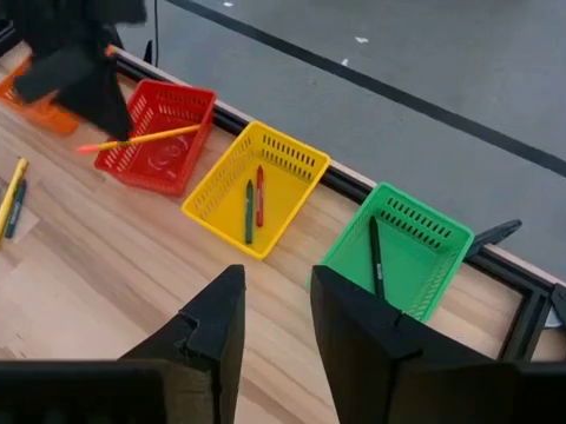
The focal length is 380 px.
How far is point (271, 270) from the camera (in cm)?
45.4
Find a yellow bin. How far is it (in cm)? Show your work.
Pixel: (294, 164)
Edges: (219, 159), (296, 211)
Span in the image = sqrt((296 - 219)^2 + (211 - 159)^2) = 93 px
Physical span ≈ 11.7 cm
Depth = focal length * physical span / span in the image = 380 * 11.7 / 93 = 47.8 cm
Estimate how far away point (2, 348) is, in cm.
43.0
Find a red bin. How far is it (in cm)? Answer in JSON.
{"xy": [150, 165], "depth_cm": 53.2}
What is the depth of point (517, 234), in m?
1.290
